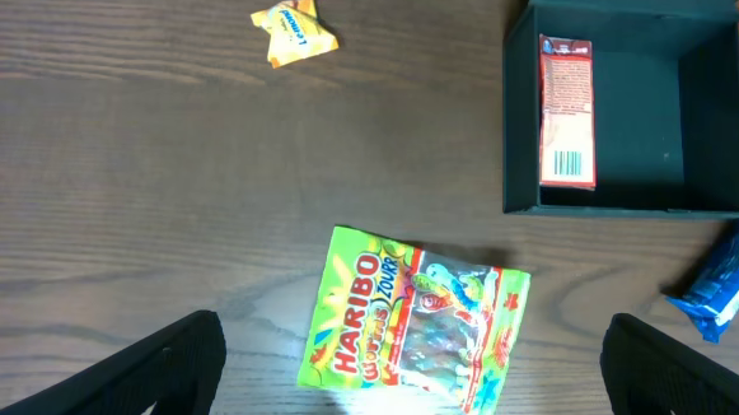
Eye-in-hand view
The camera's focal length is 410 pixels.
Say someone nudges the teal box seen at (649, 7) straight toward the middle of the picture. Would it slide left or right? left
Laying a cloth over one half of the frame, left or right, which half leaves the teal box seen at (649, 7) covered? right
